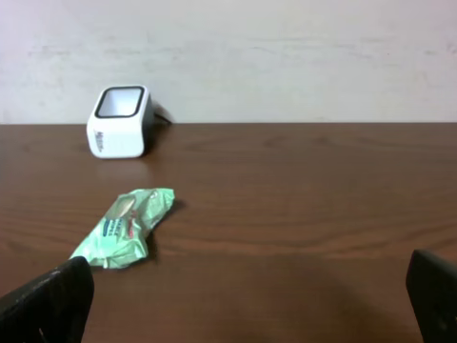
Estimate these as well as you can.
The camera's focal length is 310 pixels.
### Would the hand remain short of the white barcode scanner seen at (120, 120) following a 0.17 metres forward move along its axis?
Yes.

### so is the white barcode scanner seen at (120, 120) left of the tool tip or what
Yes.

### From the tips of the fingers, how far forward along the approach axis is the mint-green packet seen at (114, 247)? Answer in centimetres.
16.2 centimetres.

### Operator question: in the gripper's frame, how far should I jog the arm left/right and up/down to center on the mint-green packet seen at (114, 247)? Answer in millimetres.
123 millimetres to the left and 116 millimetres down.

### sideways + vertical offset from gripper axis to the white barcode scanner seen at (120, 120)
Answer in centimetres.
19.6 centimetres to the left and 5.8 centimetres down.

